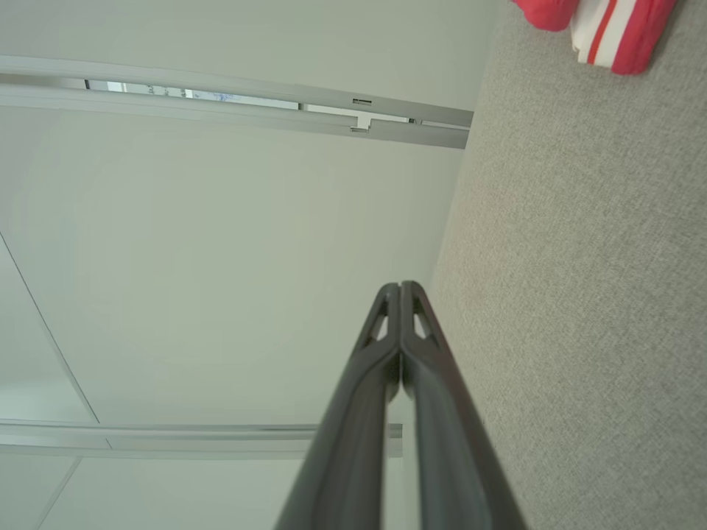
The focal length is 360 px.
The point at (x=145, y=93) and the point at (x=673, y=454) differ in depth, and the closer of them is the point at (x=673, y=454).
In camera coordinates, the point at (x=26, y=468) has a depth of 44.6 inches.
The distance from the camera to the point at (x=700, y=213) is 4.9 inches.
The point at (x=51, y=99) lies at a distance from the point at (x=26, y=468) of about 44.0 inches.
The vector from the point at (x=145, y=93) to the point at (x=286, y=37) has a length of 10.7 inches.
In camera coordinates, the point at (x=51, y=99) has a depth of 26.6 inches.
